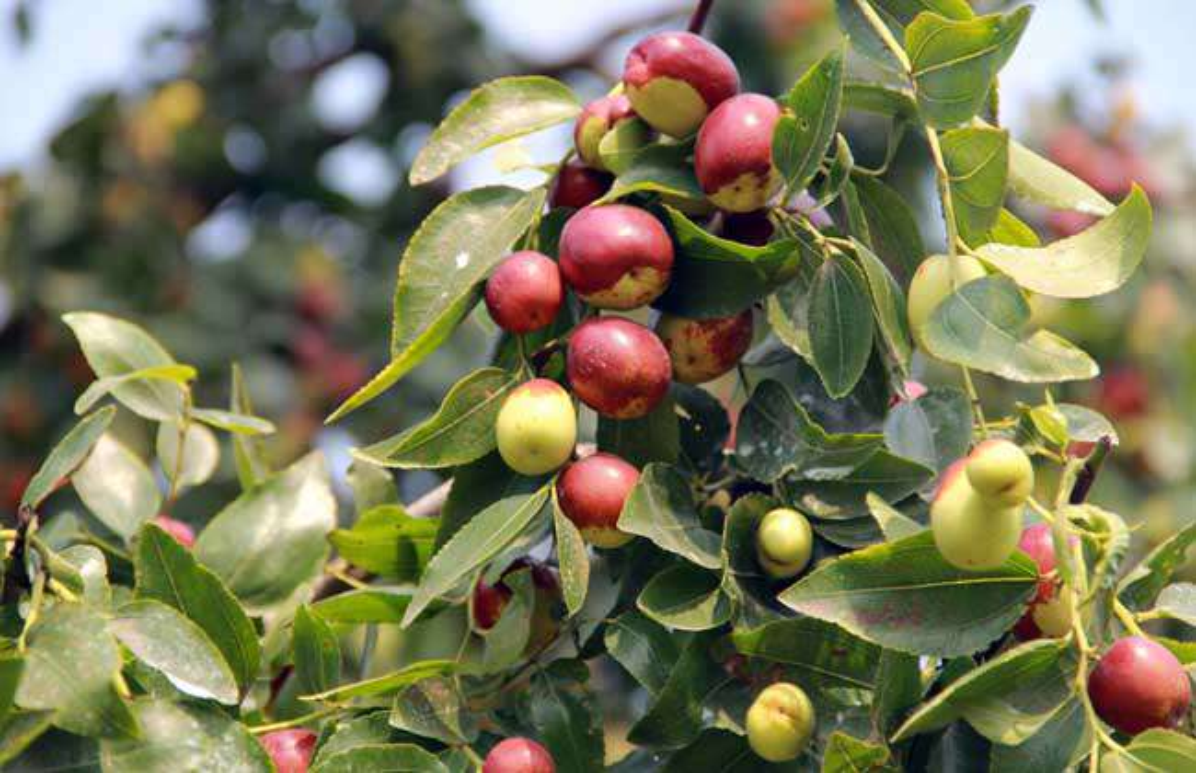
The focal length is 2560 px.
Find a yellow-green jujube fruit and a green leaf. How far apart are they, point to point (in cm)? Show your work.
Yellow-green jujube fruit: pixel (972, 523), depth ≈ 55.6 cm
Green leaf: pixel (915, 597), depth ≈ 58.0 cm
Difference across the image ≈ 2.0 cm
Depth difference = 58.0 − 55.6 = 2.4 cm
Distance = √(difference across the image² + depth difference²) = √(2.0² + 2.4²) = 3.1 cm
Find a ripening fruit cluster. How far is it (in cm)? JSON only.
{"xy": [633, 271], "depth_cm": 63.5}
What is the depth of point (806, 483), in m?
0.643
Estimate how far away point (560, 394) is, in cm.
63.7
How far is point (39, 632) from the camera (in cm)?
57.6
